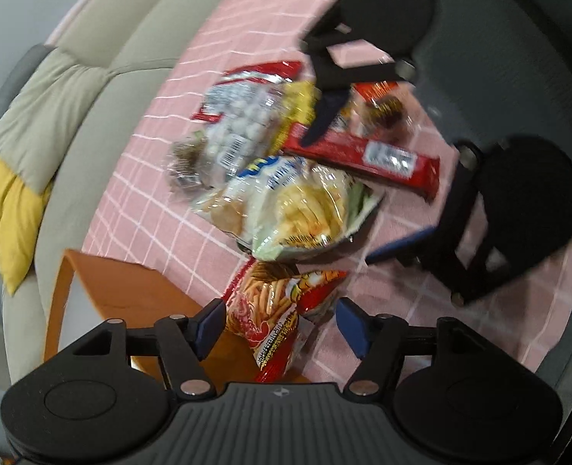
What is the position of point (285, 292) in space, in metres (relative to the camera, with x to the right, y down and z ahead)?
(0.000, 0.033, 0.156)

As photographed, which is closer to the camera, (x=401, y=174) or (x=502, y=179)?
(x=502, y=179)

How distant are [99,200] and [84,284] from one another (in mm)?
377

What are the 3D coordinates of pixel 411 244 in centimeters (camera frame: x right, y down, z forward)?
(6.7, 0.6, 14.4)

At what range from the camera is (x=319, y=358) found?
18.2 centimetres

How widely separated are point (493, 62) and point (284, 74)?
23.6cm

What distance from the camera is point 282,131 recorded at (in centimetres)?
23.4

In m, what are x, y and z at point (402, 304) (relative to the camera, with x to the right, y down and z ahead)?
(0.073, 0.045, 0.166)

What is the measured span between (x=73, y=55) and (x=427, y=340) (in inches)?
50.15

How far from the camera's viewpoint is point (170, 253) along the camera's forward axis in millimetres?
284

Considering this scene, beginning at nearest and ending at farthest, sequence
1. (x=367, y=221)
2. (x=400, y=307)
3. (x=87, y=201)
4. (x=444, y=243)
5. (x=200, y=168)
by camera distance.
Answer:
(x=444, y=243)
(x=400, y=307)
(x=367, y=221)
(x=200, y=168)
(x=87, y=201)

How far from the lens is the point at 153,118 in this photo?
40.2 cm

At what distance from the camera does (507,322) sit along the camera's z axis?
0.420 ft

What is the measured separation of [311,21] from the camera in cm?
28.1

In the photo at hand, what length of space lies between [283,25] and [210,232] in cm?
28.0

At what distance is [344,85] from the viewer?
0.132m

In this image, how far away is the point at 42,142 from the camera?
1.962ft

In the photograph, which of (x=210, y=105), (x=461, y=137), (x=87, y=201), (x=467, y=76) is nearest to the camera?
(x=467, y=76)

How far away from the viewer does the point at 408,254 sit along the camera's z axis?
0.149m

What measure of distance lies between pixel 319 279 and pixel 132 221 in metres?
0.291

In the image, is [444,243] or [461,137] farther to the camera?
[444,243]

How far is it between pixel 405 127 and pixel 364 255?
0.335 feet

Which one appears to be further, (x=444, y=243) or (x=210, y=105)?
(x=210, y=105)
